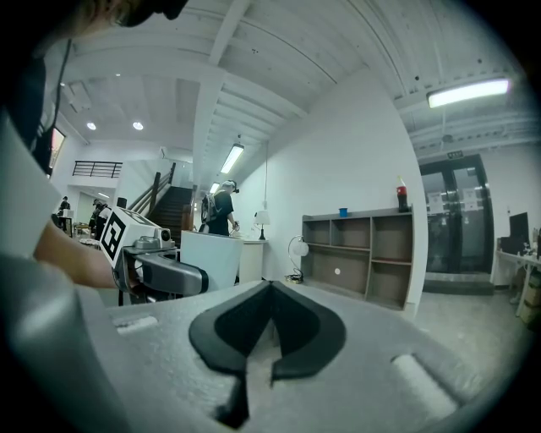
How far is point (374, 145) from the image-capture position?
2.550 feet

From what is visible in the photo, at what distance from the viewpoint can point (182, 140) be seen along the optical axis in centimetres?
297.8

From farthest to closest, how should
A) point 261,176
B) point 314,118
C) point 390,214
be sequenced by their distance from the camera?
1. point 261,176
2. point 314,118
3. point 390,214

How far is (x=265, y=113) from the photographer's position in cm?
173.2

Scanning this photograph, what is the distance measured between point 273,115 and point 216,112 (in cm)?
91.9

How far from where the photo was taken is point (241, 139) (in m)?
2.312

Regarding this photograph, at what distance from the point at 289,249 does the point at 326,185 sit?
34.02 inches

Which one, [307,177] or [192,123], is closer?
[307,177]

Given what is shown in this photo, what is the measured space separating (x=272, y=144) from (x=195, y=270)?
97.27 inches

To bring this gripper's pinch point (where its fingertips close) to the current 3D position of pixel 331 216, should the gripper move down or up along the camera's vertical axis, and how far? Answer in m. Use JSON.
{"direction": "up", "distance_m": 0.053}

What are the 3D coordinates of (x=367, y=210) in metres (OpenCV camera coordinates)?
(0.723, -0.045, 0.831)

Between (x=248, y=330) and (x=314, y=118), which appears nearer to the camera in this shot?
(x=248, y=330)

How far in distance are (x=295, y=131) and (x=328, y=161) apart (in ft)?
2.827

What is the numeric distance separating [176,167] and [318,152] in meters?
6.430

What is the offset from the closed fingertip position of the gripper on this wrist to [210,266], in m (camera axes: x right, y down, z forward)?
(-0.061, 0.004, 0.024)

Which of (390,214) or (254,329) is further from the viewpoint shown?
(390,214)

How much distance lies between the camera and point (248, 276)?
1.496m

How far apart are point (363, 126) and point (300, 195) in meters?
0.965

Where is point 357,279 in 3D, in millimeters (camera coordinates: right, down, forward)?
(663, 486, 809)

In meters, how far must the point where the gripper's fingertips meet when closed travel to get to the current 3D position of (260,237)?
1.551

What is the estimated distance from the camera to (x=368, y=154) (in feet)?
2.704

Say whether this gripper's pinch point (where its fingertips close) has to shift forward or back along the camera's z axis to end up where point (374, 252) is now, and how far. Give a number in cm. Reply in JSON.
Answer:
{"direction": "forward", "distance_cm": 60.4}

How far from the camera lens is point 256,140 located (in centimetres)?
235.1

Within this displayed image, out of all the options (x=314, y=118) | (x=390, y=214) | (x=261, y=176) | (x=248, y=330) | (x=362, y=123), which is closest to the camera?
(x=248, y=330)

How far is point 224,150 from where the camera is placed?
2645mm

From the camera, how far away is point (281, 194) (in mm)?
1811

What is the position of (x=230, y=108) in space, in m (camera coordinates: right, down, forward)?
(-0.634, -1.663, 1.583)
